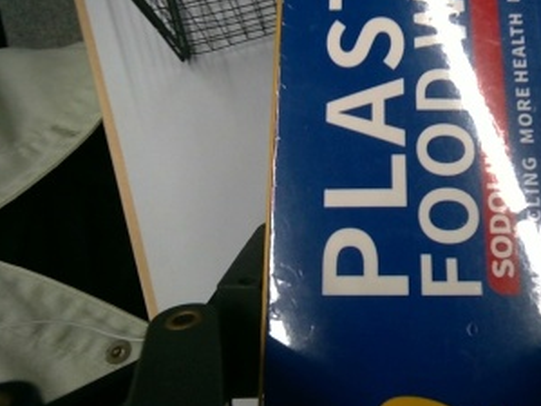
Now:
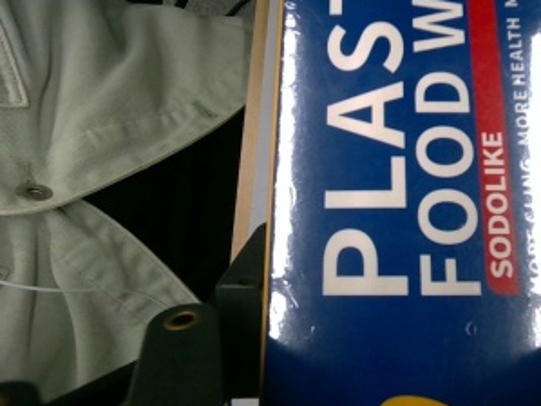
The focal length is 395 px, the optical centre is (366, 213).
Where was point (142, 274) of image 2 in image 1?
[49, 304]
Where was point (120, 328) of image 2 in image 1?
[46, 365]
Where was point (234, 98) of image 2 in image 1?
[92, 111]
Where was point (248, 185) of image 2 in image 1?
[122, 180]
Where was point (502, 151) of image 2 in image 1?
moved
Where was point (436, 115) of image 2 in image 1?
moved
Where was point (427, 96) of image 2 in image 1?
moved
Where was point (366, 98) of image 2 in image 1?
moved
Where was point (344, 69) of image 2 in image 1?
moved
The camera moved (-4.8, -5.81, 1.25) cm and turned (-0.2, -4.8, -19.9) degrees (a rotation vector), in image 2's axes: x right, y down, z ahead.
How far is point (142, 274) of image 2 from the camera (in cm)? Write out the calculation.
Match in image 1: (49, 304)
Lens distortion: small
With the camera's turn undone = (49, 304) rotated by (0.2, 4.8, 19.9) degrees = (89, 196)
Parallax in y = 196 − 274 = -78 px
Pixels from centre = 196 − 213 = -17 px
Depth = (focal length × move down − pixels from centre × move ahead) / parallax = (395 × (-5.81) − (-17) × 1.25) / (-78) = (-2294.95 − (-21.25)) / (-78) = -2273.7 / (-78) = 29.1 cm
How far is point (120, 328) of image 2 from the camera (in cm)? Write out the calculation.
Match in image 1: (46, 365)
Lens distortion: small
With the camera's turn undone = (46, 365) rotated by (0.2, 4.8, 19.9) degrees = (68, 249)
Parallax in y = 249 − 328 = -79 px
Pixels from centre = 249 − 213 = 36 px
Depth = (focal length × move down − pixels from centre × move ahead) / parallax = (395 × (-5.81) − 36 × 1.25) / (-79) = (-2294.95 − 45) / (-79) = -2339.95 / (-79) = 29.6 cm
